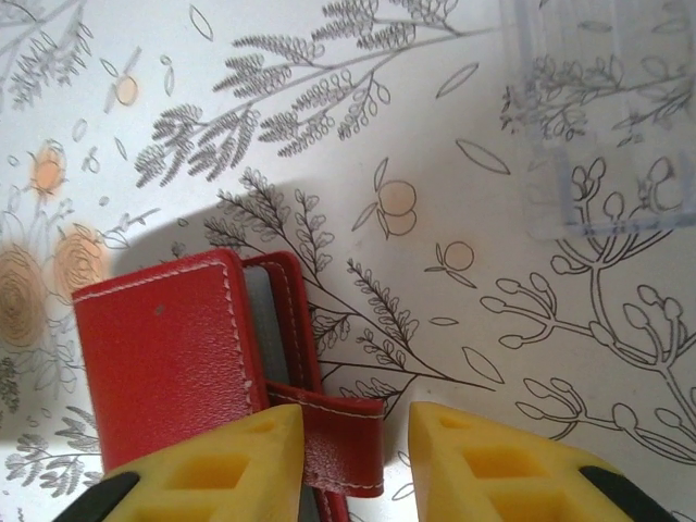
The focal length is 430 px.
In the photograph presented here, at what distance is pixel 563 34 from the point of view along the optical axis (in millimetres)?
87

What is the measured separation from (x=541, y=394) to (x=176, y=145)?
0.121 meters

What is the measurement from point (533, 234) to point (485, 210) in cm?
1.1

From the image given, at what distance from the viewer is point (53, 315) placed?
15.9cm

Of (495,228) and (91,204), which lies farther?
(91,204)

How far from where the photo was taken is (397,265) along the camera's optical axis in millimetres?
105

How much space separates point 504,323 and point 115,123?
13.5cm

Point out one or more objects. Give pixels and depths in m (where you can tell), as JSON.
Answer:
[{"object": "clear plastic rack", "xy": [609, 131]}, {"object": "card holder", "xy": [163, 348], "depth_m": 0.110}]

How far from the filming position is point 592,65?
0.086 metres

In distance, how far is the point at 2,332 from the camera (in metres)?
0.172

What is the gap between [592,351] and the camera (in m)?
0.089

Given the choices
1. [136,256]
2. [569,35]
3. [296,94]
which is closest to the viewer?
[569,35]

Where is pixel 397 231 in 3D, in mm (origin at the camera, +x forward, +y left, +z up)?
(104, -11, 7)

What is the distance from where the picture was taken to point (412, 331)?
104 mm

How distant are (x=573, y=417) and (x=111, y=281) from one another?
121mm

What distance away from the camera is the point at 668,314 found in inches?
3.28

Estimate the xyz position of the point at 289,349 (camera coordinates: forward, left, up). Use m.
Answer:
(0.113, 0.016, -0.024)

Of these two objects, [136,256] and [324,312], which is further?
[136,256]
